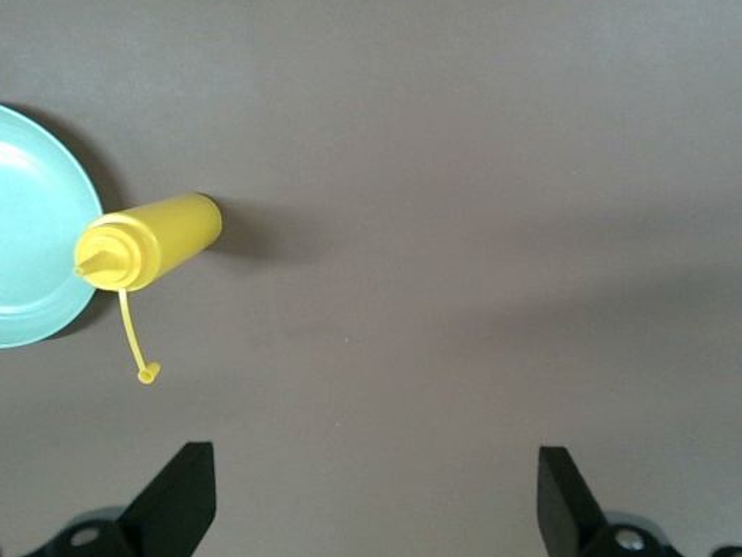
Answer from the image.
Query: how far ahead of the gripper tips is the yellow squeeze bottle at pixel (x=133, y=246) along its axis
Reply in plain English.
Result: The forward offset of the yellow squeeze bottle at pixel (x=133, y=246) from the gripper's fingertips along the approach axis is 15.6 cm.
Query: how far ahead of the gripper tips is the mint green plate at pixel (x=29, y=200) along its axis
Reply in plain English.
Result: The forward offset of the mint green plate at pixel (x=29, y=200) from the gripper's fingertips along the approach axis is 29.2 cm.
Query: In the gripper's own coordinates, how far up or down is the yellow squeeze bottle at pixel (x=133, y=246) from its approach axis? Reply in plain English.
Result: In gripper coordinates, the vertical correction needed to align with the yellow squeeze bottle at pixel (x=133, y=246) is 4.8 cm up.
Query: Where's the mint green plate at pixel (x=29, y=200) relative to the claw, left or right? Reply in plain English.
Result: For alignment with the mint green plate at pixel (x=29, y=200), the direction of travel is left.
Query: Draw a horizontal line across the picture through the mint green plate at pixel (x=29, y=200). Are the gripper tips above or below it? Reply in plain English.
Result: In the picture, the gripper tips are below the mint green plate at pixel (x=29, y=200).
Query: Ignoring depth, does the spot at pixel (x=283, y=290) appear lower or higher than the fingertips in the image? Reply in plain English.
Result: In the image, the spot at pixel (x=283, y=290) appears higher than the fingertips.
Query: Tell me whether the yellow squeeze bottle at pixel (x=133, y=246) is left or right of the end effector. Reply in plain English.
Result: To reach the yellow squeeze bottle at pixel (x=133, y=246), the hand has to go left.
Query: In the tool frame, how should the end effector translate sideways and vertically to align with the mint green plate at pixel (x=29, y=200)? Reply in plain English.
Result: The alignment correction needed for the mint green plate at pixel (x=29, y=200) in the end effector's frame is 30.1 cm left and 7.2 cm up.
